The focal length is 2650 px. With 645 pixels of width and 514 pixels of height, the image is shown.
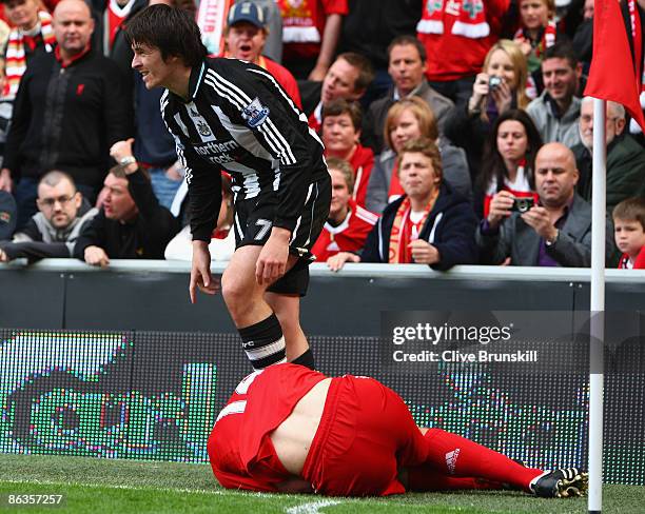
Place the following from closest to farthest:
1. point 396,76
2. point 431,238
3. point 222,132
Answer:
point 222,132
point 431,238
point 396,76

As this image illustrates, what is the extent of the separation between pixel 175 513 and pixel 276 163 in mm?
2984

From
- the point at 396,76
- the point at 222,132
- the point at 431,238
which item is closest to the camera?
the point at 222,132

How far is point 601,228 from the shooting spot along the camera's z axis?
392 inches

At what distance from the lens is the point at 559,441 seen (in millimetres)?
13117

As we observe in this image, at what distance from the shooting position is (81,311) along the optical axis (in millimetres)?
16047

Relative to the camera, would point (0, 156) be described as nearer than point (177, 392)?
No

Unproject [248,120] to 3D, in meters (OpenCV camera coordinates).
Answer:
(-0.33, -0.60, 11.69)

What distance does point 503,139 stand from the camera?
17.7m

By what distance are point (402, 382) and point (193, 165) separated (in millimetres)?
1787

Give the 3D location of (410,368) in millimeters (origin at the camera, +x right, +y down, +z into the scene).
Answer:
(457, 577, 13758)

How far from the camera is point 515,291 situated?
583 inches

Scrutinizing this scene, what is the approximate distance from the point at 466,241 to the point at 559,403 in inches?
107

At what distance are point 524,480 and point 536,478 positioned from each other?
56 mm

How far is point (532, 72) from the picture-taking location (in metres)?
19.8

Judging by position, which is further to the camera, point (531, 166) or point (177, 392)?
point (531, 166)

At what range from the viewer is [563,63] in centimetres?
1850

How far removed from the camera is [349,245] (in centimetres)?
1720

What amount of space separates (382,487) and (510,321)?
10.9ft

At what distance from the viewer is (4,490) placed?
1047 centimetres

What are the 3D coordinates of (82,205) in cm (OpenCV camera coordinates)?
(-167, -36, 1842)

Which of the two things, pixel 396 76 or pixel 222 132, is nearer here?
pixel 222 132

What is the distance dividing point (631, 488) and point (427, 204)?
14.6 feet
